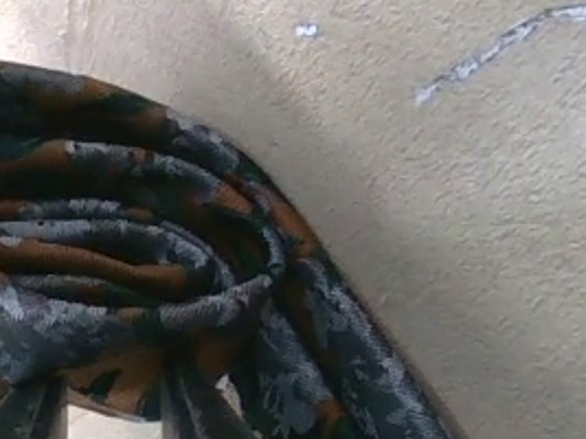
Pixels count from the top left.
Operator: Point [499, 220] — depth?
[1] 119 millimetres [2] 215 millimetres
Robot: 1
Operator: Guess how far point [488, 227] is from the lens.
[1] 61 millimetres [2] 120 millimetres [3] 31 millimetres [4] 16 millimetres
Robot: 2
Operator: depth check: point [584, 82] beyond point [34, 42]?
[1] No [2] Yes
Robot: 1
Operator: From this vantage point, how far off is point [174, 55]?
[1] 470 millimetres [2] 266 millimetres [3] 85 millimetres [4] 151 millimetres
Robot: 4
Operator: Point [409, 5] — depth?
[1] 23 millimetres [2] 119 millimetres [3] 40 millimetres [4] 69 millimetres
Robot: 2
Operator: Estimate the camera's range to point [503, 31].
[1] 42 millimetres [2] 25 millimetres [3] 68 millimetres [4] 112 millimetres
Robot: 4
